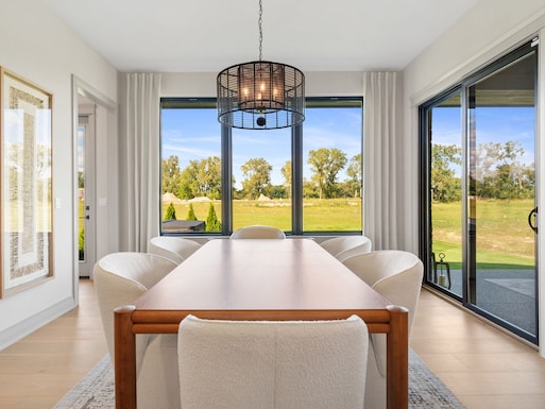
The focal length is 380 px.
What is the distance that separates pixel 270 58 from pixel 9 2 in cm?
263

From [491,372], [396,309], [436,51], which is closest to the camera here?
[396,309]

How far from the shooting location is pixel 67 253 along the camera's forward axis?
146 inches

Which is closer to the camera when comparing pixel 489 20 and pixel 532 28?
pixel 532 28

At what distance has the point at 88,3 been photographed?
10.7 ft

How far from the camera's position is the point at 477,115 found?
357 centimetres

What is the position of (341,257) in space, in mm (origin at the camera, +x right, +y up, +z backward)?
(549, -424, -3041)

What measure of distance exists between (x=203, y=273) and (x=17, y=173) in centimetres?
206

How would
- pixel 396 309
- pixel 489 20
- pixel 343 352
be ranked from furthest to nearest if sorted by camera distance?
1. pixel 489 20
2. pixel 396 309
3. pixel 343 352

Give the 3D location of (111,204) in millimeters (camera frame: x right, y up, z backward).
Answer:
(-2130, 0, -4926)

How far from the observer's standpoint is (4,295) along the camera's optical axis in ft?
8.93

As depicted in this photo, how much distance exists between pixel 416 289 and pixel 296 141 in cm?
366

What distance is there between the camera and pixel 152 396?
163 centimetres

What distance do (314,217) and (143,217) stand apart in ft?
7.52

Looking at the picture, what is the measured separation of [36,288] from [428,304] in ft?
12.2

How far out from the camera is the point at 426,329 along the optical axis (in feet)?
10.4

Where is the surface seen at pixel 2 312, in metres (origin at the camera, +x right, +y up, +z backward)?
(-1.99, -0.80, -2.74)

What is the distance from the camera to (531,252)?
2887 mm

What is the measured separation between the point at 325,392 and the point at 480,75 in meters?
3.45

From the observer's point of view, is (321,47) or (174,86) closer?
(321,47)

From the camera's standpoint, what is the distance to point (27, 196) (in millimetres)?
3016

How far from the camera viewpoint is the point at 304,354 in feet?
2.93

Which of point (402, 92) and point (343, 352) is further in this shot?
point (402, 92)
